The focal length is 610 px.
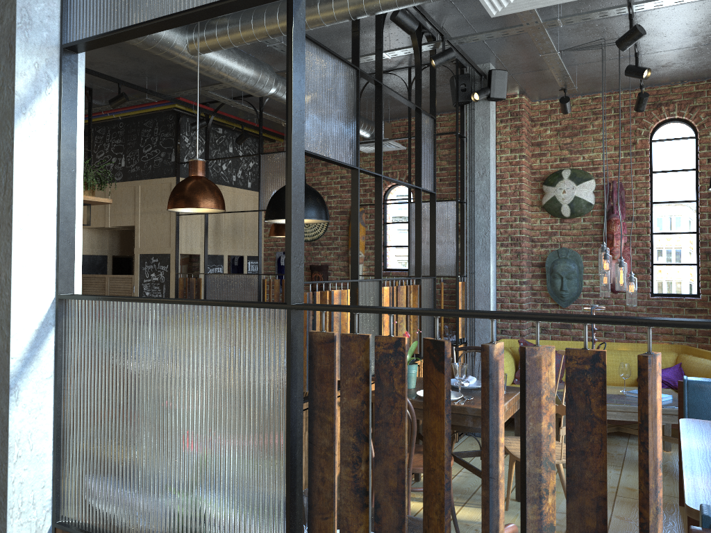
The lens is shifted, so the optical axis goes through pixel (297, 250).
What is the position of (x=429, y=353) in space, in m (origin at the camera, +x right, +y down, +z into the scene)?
(0.24, 0.19, 1.11)

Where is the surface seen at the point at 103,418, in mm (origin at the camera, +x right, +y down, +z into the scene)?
(-482, 420, 1527)

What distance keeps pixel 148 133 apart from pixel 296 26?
6311 mm

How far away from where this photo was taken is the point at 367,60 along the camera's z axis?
197 inches

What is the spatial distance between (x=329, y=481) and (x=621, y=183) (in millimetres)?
6005

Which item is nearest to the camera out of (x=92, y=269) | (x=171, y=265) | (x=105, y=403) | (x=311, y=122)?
(x=105, y=403)

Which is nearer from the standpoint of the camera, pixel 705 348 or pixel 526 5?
pixel 526 5

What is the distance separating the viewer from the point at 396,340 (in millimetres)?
1137

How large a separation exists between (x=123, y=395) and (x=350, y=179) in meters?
6.55

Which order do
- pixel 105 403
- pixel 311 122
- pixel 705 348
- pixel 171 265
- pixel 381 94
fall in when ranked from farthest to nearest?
1. pixel 171 265
2. pixel 705 348
3. pixel 381 94
4. pixel 311 122
5. pixel 105 403

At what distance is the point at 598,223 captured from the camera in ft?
20.8

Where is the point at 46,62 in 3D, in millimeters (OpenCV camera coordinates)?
(-655, -491, 1597)

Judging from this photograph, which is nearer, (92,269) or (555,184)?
(555,184)

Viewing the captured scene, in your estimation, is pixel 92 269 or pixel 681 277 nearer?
pixel 681 277

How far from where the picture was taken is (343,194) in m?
7.87

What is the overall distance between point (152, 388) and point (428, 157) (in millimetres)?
3684

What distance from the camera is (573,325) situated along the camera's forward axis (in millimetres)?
6420

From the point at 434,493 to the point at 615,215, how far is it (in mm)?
5880

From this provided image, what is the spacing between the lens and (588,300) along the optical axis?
250 inches

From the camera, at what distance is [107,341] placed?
153 centimetres

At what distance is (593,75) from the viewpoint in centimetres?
580

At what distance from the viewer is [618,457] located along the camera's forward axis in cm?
486

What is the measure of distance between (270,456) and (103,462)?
1.66 feet
